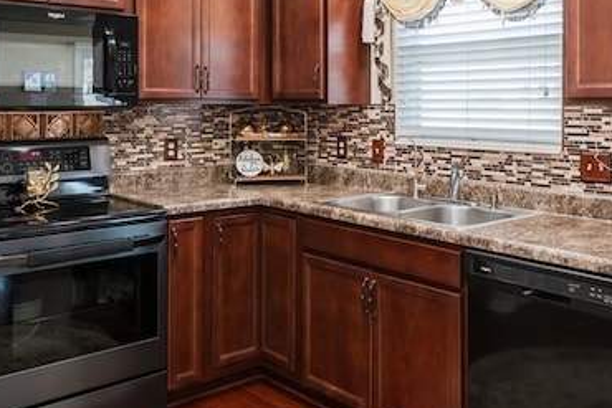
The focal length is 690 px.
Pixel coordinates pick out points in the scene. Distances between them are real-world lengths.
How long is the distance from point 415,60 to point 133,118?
1509 millimetres

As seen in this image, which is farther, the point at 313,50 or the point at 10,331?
the point at 313,50

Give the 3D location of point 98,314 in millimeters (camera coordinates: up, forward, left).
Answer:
(-453, 2940, 857)

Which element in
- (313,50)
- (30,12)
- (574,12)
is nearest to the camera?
(574,12)

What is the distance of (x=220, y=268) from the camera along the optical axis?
3.33m

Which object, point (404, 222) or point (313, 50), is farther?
point (313, 50)

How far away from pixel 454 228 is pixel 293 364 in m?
1.22

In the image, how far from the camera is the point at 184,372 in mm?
3258

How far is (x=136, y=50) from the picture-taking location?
3206 millimetres

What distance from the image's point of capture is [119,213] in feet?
9.66

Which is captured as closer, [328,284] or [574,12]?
[574,12]

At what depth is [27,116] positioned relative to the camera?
3268mm

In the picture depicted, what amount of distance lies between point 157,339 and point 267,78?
150 cm

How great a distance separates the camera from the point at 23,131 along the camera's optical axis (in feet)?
10.7

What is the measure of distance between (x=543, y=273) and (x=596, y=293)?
0.18 metres

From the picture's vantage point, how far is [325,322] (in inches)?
123

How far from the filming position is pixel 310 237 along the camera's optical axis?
10.4ft

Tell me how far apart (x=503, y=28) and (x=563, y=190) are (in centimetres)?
78

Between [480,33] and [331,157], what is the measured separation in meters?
1.16

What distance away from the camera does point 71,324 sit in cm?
287

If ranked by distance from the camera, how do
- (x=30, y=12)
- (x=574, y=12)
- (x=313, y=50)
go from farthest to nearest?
(x=313, y=50) → (x=30, y=12) → (x=574, y=12)

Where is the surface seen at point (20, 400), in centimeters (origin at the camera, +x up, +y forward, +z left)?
(-74, 274, 108)

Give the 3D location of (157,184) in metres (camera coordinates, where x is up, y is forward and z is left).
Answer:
(0.11, 3.77, 0.80)
